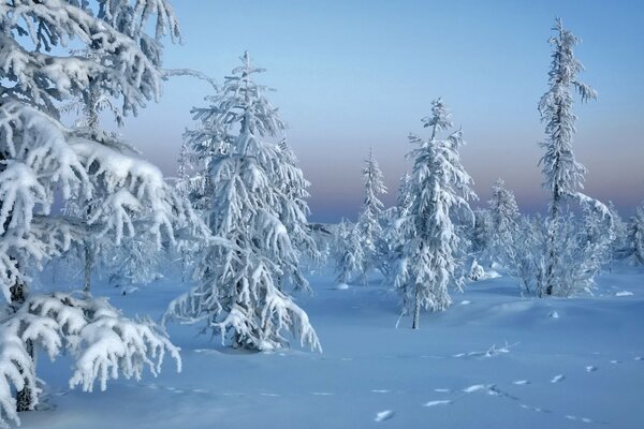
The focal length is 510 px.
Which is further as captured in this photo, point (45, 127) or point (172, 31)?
point (172, 31)

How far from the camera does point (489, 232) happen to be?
61.9 meters

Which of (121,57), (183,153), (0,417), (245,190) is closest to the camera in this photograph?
(0,417)

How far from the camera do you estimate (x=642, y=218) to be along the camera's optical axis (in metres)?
63.9

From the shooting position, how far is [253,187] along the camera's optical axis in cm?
1302

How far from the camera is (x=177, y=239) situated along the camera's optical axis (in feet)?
20.7

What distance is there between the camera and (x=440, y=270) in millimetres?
22781

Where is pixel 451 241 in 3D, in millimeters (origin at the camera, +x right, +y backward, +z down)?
(5761, -22688, 1219)

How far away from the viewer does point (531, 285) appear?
90.3ft

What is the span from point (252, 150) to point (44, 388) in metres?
7.50

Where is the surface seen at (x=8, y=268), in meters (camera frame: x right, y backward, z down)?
(-3.40, -5.52, 0.59)

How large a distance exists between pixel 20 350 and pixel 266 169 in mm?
9650

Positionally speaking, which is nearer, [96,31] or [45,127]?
[45,127]

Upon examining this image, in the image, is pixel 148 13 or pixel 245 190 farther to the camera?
pixel 245 190

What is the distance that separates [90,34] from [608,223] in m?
26.2

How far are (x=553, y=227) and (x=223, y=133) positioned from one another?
1866 cm

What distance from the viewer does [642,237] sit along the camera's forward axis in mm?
64062

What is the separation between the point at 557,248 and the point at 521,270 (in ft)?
7.53

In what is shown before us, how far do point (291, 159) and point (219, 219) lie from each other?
13353 mm

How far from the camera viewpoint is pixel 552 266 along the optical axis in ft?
85.8

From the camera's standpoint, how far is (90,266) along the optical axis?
7395 mm

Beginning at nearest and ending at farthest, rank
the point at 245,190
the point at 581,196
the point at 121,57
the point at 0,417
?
1. the point at 0,417
2. the point at 121,57
3. the point at 245,190
4. the point at 581,196

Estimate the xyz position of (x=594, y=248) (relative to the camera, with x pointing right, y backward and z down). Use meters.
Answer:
(13.69, -25.62, 1.70)
